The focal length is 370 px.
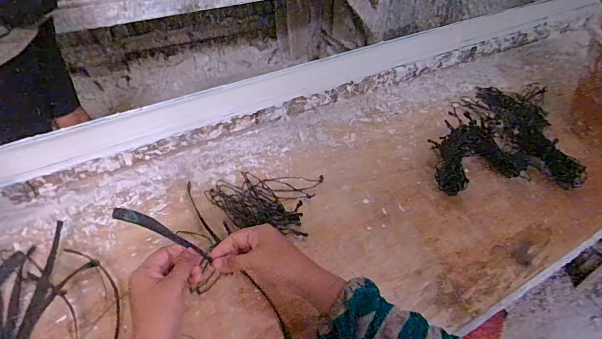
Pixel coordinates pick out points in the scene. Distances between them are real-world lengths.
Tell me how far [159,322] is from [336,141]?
450mm

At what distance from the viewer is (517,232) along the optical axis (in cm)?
56.0

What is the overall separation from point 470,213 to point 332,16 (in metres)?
2.026

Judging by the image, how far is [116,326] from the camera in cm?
45.4

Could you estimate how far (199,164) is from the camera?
0.660 metres

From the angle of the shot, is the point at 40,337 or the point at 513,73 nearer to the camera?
the point at 40,337

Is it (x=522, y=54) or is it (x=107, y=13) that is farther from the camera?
(x=107, y=13)

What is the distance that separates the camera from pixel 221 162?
663mm

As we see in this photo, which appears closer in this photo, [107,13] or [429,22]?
[107,13]

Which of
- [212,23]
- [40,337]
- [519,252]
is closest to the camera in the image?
[40,337]

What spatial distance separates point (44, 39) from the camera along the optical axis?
1.063m

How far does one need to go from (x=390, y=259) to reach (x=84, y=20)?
4.071 feet

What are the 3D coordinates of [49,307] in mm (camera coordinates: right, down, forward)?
(-311, 170, 468)

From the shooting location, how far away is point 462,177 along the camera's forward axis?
24.15 inches

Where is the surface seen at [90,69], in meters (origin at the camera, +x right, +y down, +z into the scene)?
(-1.236, -0.586, 2.210)

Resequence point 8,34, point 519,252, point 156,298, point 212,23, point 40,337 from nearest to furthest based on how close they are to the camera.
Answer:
point 156,298 → point 40,337 → point 519,252 → point 8,34 → point 212,23

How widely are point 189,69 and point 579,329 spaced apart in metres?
2.352

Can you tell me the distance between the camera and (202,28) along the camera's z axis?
2.438 metres

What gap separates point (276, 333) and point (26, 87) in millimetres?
1054

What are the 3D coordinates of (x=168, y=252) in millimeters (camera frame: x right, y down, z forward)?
(-149, 94, 427)

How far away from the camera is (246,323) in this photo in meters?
0.463

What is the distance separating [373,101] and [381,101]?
1.7cm

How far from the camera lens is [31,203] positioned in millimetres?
585
